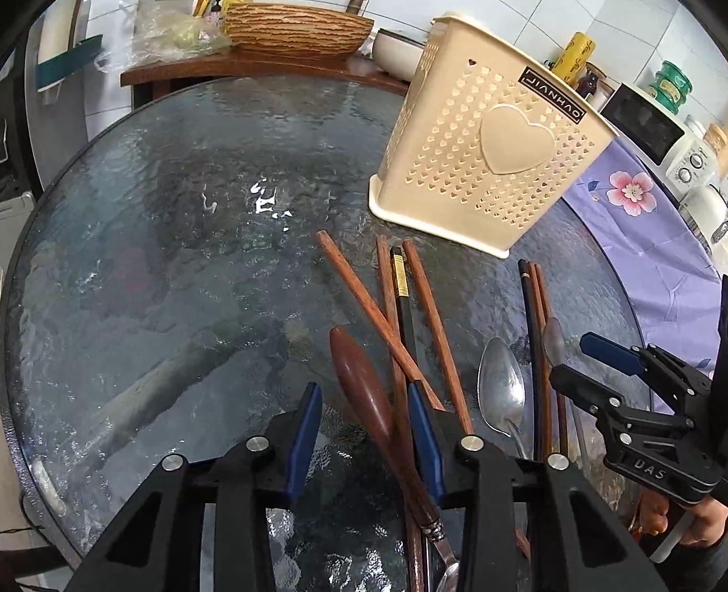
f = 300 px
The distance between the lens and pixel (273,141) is 249 mm.
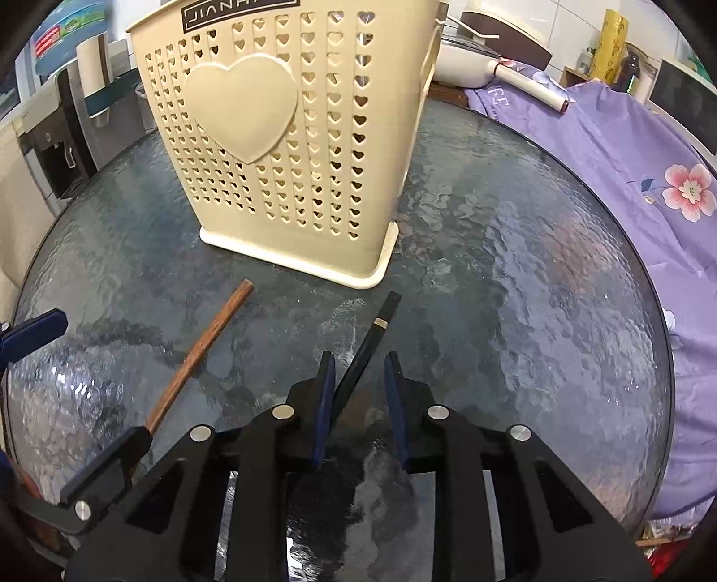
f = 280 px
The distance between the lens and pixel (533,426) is 116 mm.
